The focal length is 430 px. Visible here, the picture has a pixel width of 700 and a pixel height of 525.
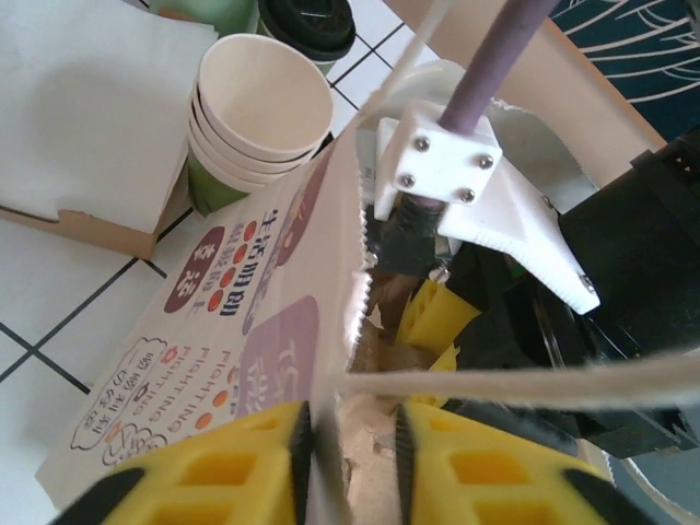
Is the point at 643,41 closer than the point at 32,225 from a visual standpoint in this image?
No

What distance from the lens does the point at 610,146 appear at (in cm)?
64.3

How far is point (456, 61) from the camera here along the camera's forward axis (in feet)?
2.203

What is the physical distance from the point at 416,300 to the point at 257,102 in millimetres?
182

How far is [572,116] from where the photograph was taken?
642 millimetres

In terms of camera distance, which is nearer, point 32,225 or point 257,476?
point 257,476

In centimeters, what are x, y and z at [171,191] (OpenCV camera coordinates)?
(-13.7, -5.7, 33.4)

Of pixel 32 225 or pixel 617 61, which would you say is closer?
pixel 32 225

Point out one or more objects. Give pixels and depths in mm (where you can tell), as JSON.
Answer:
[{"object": "takeout coffee", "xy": [310, 20], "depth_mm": 360}, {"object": "string handle", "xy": [492, 383]}]

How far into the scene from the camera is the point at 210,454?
7.2 centimetres

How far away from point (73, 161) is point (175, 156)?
0.071m

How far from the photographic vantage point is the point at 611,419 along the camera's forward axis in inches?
4.58

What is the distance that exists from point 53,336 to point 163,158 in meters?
0.156

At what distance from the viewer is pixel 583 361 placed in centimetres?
11.6

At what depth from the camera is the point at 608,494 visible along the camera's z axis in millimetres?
59

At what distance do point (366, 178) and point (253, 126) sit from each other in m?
0.216

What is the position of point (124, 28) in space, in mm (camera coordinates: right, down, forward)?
(-189, -200, 363)

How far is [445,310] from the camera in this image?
0.181m
